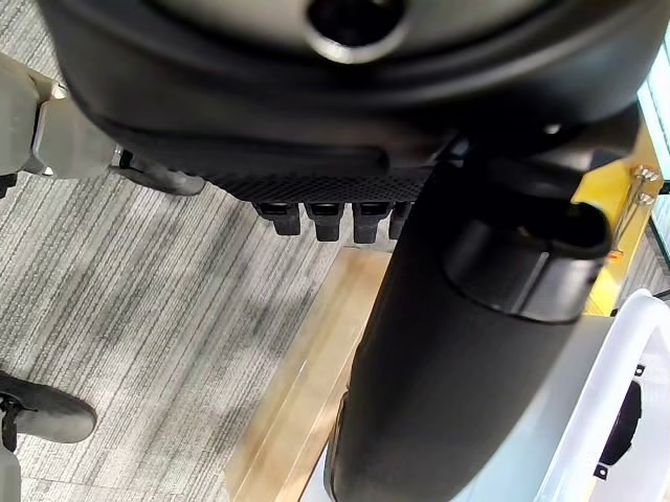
Can you see whether point column 378, row 406 or point column 164, row 212 is farther from the camera?
Answer: point column 164, row 212
Can you see whether point column 512, row 405 or point column 104, row 47 is farther from the camera?
Answer: point column 512, row 405
Between point column 556, row 320 and point column 295, row 445, which is at greater depth?
Answer: point column 295, row 445
